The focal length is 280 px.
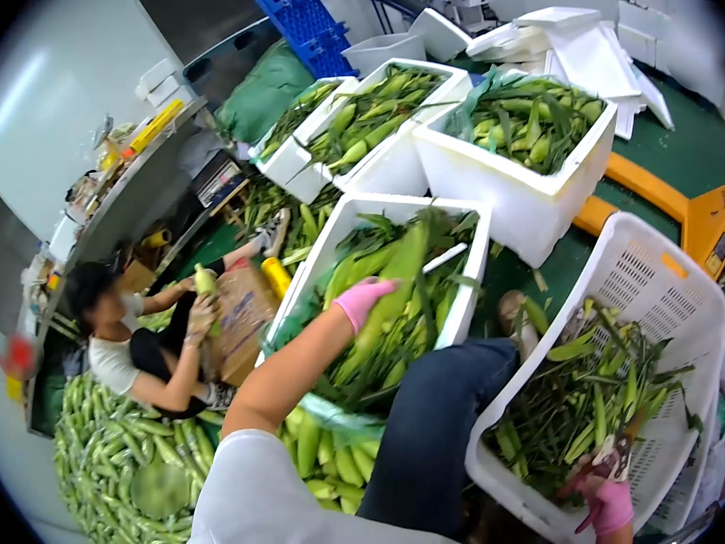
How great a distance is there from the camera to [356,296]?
464 millimetres

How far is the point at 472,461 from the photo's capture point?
353 mm

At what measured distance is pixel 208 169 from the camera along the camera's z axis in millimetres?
1668

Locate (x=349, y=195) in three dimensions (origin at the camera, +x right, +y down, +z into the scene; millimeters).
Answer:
(-39, -236, 836)

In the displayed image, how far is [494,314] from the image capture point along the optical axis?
80.8 cm

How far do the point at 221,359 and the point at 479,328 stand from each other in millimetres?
867

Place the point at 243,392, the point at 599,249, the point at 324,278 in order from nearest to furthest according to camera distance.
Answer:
the point at 243,392
the point at 599,249
the point at 324,278

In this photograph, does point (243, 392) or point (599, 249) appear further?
point (599, 249)

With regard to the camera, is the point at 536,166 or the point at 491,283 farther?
the point at 491,283

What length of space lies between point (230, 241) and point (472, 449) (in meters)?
1.723

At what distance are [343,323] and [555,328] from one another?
1.265ft

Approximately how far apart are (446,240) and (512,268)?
0.380 metres

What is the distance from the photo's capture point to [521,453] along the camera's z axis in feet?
1.651

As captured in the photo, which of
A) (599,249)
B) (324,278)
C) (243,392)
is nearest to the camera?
(243,392)

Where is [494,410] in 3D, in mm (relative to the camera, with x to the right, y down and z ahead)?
(219, 232, 386)

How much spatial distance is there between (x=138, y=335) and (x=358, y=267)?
2.599 ft

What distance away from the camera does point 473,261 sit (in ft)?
1.922

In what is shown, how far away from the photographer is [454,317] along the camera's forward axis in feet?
1.780

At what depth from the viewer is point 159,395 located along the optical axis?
640mm

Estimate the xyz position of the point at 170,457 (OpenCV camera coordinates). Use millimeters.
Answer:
(-847, 813, 792)

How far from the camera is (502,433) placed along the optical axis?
0.549 metres

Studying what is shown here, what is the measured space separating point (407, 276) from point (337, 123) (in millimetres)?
715
